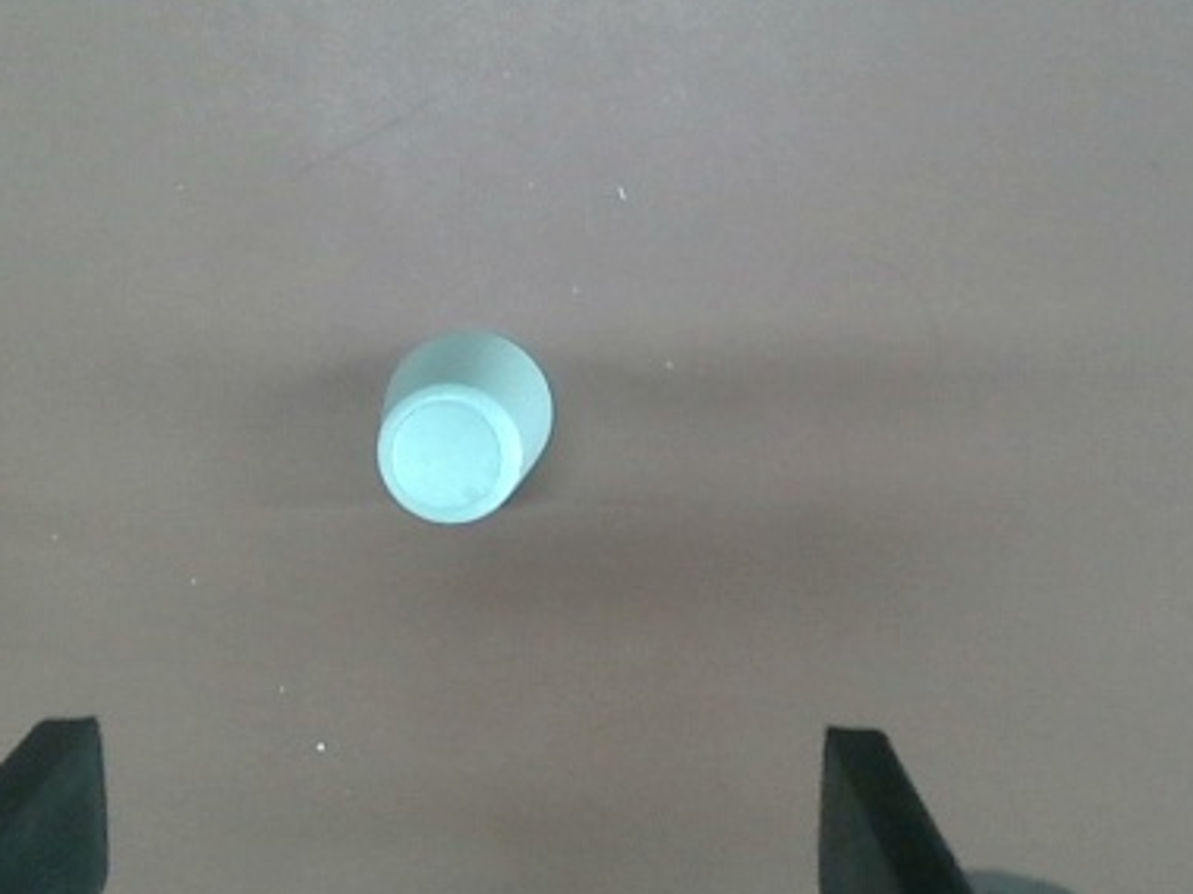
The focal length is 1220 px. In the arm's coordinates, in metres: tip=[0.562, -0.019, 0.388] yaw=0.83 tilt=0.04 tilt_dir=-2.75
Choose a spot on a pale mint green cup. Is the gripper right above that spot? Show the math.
Pale mint green cup: pixel (467, 417)
Spot straight below the gripper: (553, 359)
Gap right in the image ≈ -0.030 m
Gap up in the image ≈ -0.009 m
Image right, in the arm's axes = (cos(yaw), sin(yaw)) = (cos(0.83), sin(0.83)) = (0.675, 0.738)
Image up, in the arm's axes = (-sin(yaw), cos(yaw)) = (-0.738, 0.675)
Move = gap right · image right + gap up · image up = -0.030 · (0.675, 0.738) + (-0.009) · (-0.738, 0.675) = (-0.014, -0.028) m
New position = tip + move = (0.562, -0.019) + (-0.014, -0.028) = (0.548, -0.047) m
Distance to move = √((-0.014)² + (-0.028)²) = 0.031 m
Lined up (within 0.02 m)? 0.031 ≥ 0.02, so no
